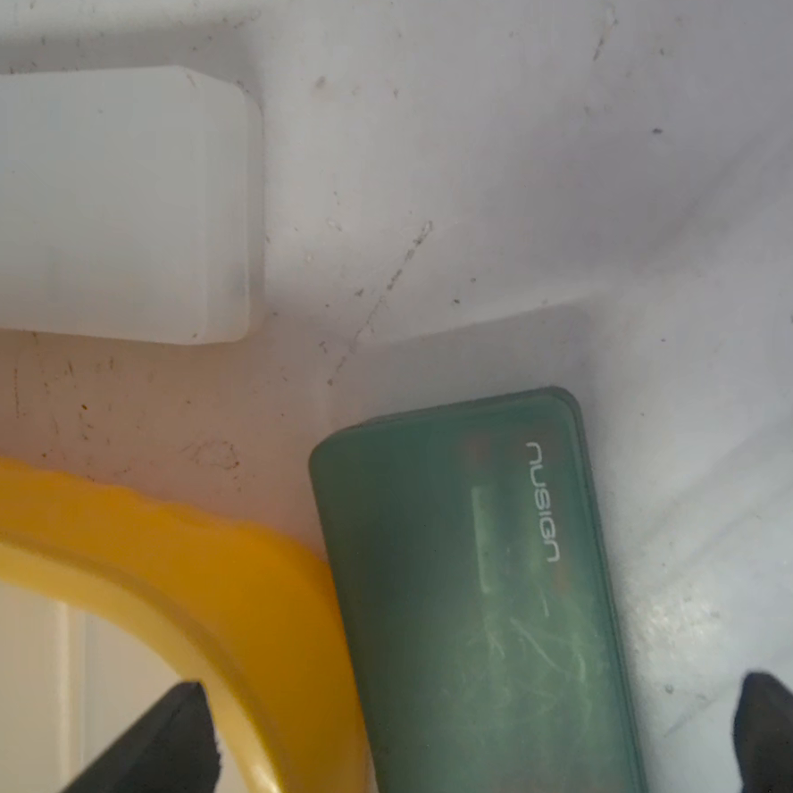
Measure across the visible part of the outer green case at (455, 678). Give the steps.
Actual size ≈ 6.6 cm
Edges: (360, 695), (620, 649)
Apparent size = √((620 − 360)² + (695 − 649)²) = 264 px
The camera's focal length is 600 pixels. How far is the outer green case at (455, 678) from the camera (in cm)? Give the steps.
Distance = focal length × actual size / apparent size = 600 × 6.6 / 264 = 15.0 cm
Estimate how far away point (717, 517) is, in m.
0.155
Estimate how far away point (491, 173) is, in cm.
15.9
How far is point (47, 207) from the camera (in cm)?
16.7
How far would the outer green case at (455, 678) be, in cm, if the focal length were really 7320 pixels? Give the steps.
Distance = focal length × actual size / apparent size = 7320 × 6.6 / 264 = 183.0 cm
